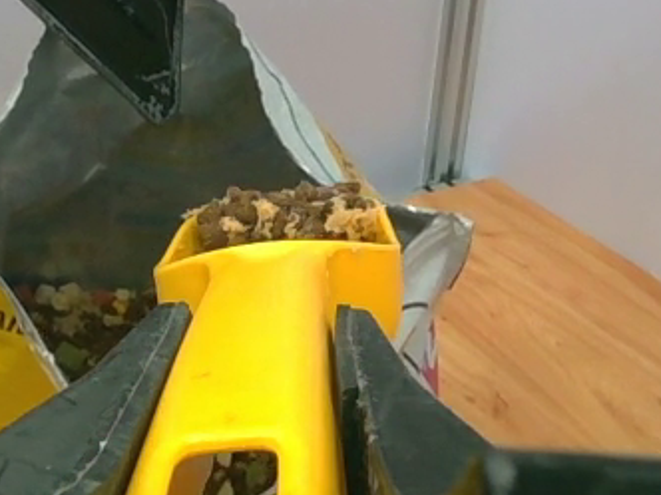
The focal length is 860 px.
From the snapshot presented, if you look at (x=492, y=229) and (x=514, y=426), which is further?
(x=492, y=229)

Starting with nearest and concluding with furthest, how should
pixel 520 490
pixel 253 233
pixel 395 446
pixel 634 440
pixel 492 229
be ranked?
pixel 520 490 → pixel 395 446 → pixel 253 233 → pixel 634 440 → pixel 492 229

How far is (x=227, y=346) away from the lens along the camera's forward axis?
11.4cm

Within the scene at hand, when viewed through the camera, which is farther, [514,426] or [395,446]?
[514,426]

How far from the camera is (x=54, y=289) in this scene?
36.7 centimetres

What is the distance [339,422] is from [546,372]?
57.8 centimetres

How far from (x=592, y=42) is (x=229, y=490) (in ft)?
2.494

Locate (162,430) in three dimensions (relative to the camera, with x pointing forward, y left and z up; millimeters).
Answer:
(93, 18, -20)

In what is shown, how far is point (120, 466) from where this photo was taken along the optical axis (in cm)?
8.4

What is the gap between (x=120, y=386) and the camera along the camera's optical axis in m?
0.103

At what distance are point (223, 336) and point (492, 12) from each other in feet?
2.675

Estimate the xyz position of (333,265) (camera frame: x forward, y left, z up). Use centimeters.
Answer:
(17.6, 0.0, -0.4)

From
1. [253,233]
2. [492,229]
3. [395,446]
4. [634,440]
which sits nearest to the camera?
[395,446]

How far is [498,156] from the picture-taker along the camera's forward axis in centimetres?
91.9

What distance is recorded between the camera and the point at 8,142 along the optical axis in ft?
1.110

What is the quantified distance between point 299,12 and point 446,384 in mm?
382

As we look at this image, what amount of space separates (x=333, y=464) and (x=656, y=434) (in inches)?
22.08

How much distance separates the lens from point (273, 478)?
0.086m

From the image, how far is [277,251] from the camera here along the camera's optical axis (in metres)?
0.165

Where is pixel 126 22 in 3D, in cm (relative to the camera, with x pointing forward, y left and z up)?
(30.0, 7.3, 8.0)

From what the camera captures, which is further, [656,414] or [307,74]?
[307,74]

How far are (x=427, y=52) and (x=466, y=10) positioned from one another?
58 mm

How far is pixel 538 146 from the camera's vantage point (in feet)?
2.838
